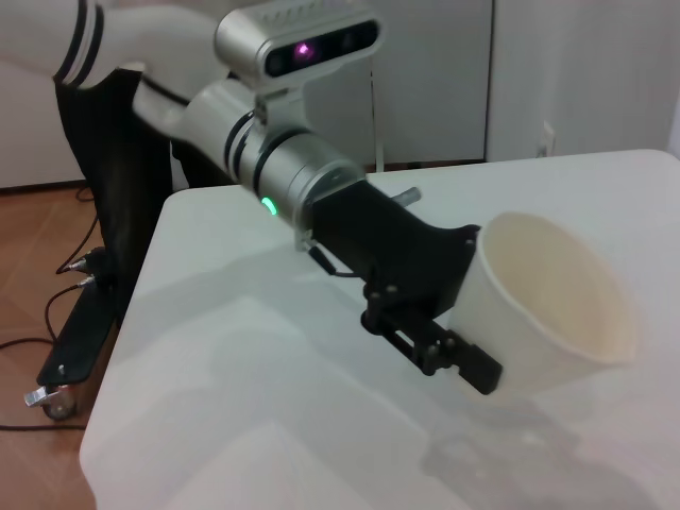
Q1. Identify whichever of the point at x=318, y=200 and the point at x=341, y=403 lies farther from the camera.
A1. The point at x=341, y=403.

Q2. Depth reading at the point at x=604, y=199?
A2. 700mm.

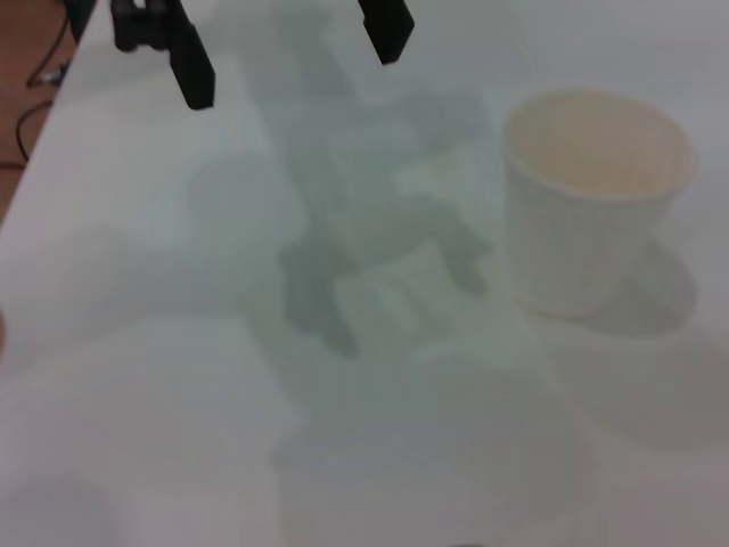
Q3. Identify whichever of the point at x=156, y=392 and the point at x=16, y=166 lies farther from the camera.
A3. The point at x=16, y=166.

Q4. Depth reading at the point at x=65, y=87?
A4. 469mm.

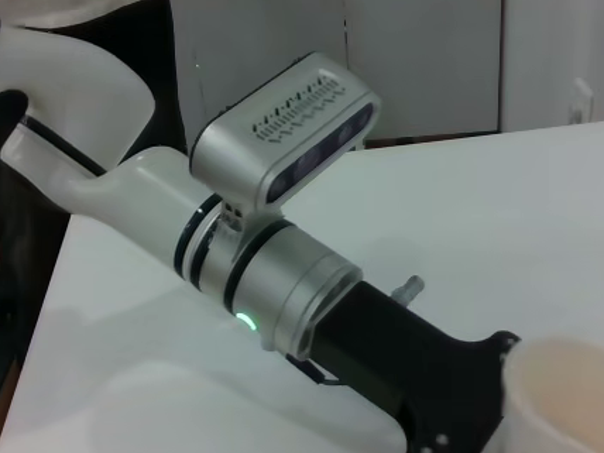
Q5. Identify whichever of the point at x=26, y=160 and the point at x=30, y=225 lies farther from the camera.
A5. The point at x=30, y=225.

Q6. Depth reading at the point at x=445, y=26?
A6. 1775mm.

